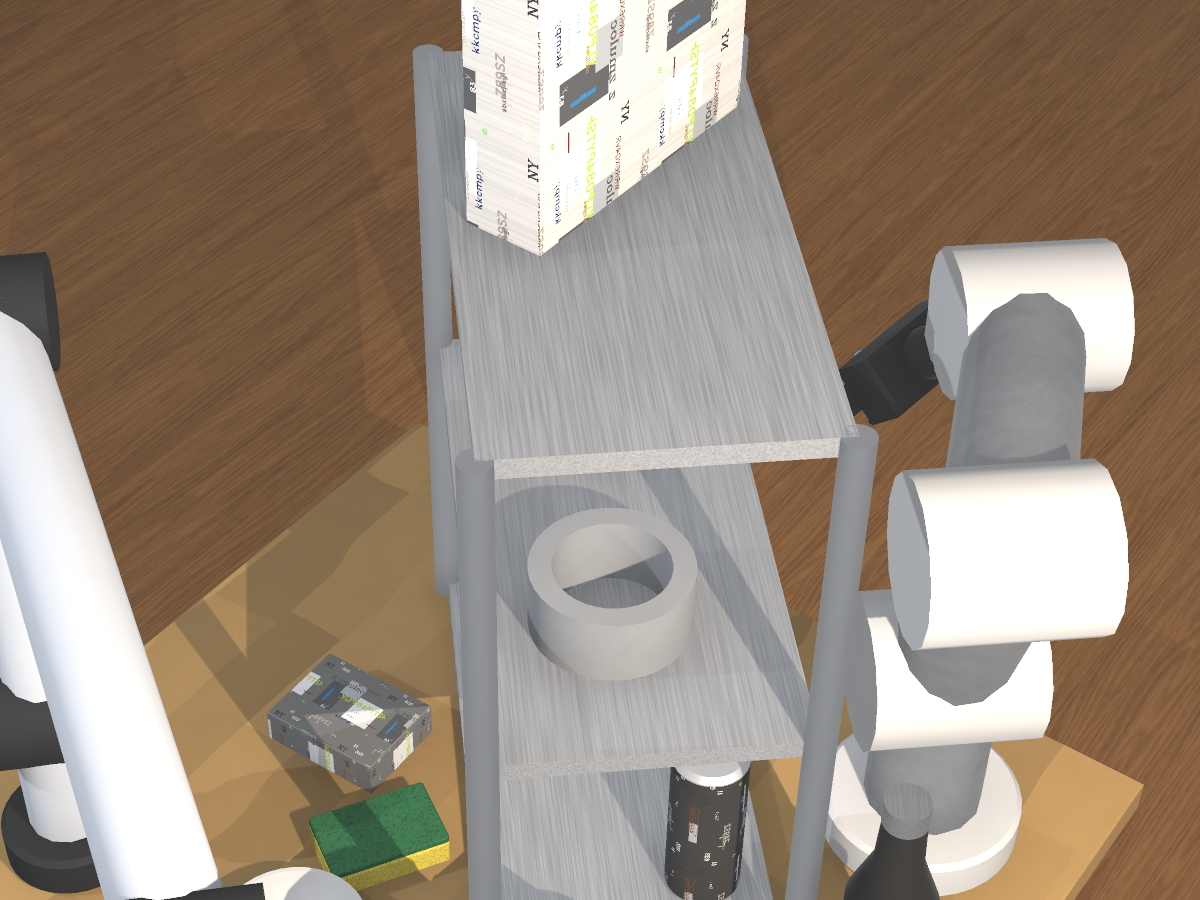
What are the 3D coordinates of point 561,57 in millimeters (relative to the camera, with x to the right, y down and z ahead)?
(-21, -216, 1211)

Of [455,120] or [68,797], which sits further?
[68,797]

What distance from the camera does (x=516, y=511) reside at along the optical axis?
147.2cm

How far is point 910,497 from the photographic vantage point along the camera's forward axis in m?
1.314

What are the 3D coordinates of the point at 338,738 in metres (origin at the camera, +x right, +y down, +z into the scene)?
(-0.192, 0.212, 1.615)

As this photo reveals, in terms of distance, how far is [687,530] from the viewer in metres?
1.461

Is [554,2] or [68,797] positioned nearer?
[554,2]

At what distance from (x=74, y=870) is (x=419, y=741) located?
0.271 metres

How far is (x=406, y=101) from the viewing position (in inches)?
138.37

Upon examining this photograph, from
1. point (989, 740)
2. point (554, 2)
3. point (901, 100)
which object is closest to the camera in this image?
point (554, 2)

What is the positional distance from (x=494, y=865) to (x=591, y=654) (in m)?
0.144

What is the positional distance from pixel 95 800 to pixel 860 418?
1936mm

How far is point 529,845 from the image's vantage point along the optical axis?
61.55 inches

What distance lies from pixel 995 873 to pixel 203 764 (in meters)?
0.585

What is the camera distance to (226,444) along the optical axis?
2.876 metres

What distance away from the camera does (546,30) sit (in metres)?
1.187

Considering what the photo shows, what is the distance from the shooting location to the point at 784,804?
5.295 feet
